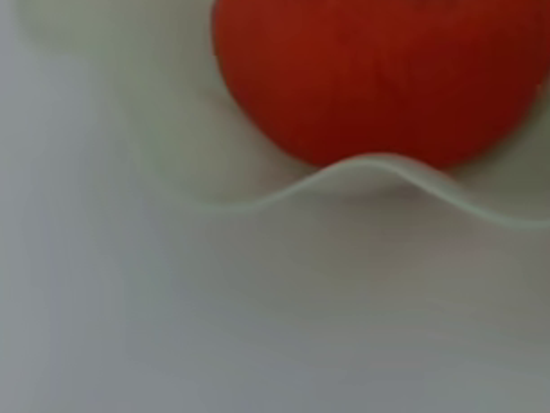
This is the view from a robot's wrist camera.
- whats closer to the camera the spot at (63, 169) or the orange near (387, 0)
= orange near (387, 0)
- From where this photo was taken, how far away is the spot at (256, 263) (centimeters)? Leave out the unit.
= 27.4
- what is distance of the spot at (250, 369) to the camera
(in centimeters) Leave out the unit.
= 25.7
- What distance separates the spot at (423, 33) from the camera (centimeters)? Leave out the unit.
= 24.0
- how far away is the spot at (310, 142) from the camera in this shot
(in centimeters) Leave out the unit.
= 26.3
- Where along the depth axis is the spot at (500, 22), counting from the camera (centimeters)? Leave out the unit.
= 24.5
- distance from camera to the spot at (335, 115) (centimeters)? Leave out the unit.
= 25.2
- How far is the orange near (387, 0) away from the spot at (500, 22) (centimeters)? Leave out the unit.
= 2.6
